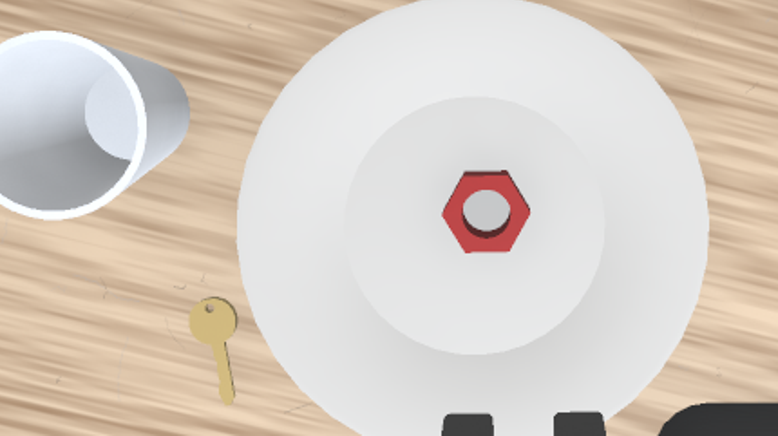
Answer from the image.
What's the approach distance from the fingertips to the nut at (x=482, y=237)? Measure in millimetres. Approximately 215 millimetres.
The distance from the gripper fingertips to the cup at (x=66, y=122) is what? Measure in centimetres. Approximately 28.9 centimetres.
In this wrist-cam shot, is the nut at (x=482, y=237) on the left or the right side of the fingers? Left.
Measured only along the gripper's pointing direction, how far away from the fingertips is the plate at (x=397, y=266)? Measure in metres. Approximately 0.228 metres.
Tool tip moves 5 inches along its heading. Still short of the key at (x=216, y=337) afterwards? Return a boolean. True
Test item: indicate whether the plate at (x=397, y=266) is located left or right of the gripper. Left.
